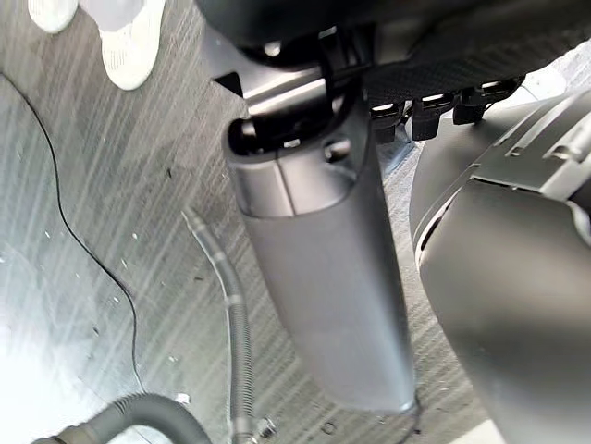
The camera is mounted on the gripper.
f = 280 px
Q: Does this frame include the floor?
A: Yes
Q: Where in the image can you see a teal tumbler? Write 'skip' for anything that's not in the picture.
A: skip
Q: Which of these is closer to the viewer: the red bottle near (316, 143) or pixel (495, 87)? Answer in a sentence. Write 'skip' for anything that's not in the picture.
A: skip
